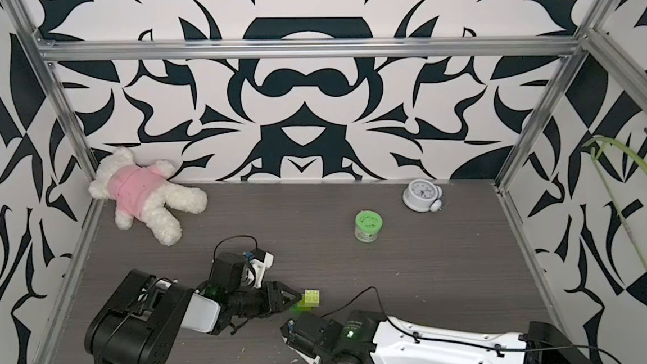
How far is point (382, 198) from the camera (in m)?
1.204
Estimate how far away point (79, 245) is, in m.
1.158
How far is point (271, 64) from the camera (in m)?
1.005
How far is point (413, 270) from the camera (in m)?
1.041
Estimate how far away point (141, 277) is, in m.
0.585
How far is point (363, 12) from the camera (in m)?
0.904
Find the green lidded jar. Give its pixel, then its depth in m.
(368, 223), 1.080 m
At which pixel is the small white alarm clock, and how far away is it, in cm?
(423, 195), 115.6 cm
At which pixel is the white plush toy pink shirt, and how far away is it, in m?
(138, 191), 1.080 m
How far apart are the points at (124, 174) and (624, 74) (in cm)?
111.4
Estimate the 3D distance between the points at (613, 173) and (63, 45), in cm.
120.5
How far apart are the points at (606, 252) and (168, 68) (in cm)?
103.9
